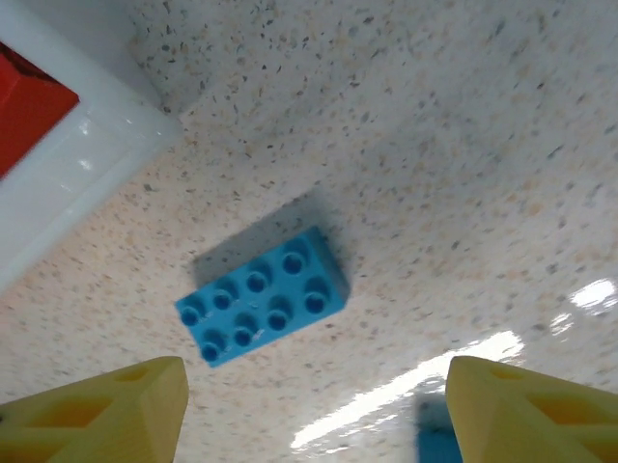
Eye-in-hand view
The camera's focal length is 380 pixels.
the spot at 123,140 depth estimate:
12.6 cm
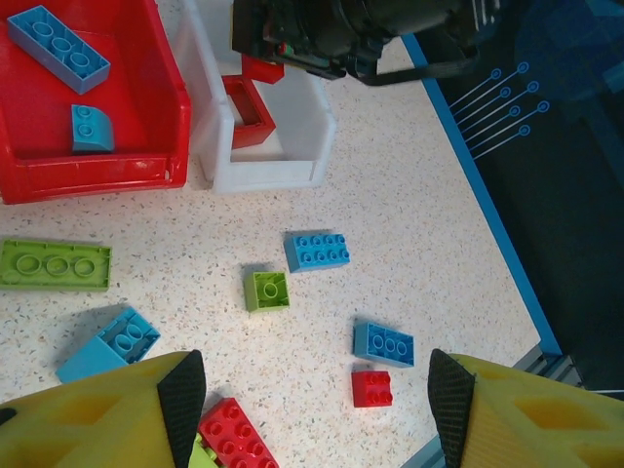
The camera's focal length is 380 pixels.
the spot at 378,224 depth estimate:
46.9 cm
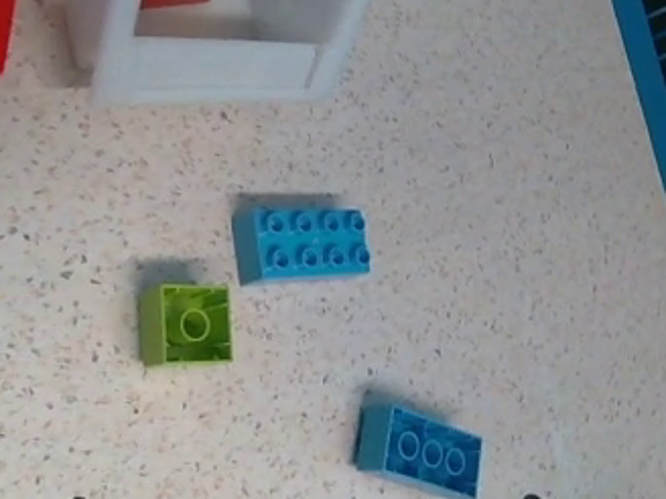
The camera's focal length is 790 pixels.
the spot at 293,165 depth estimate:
39.1 cm
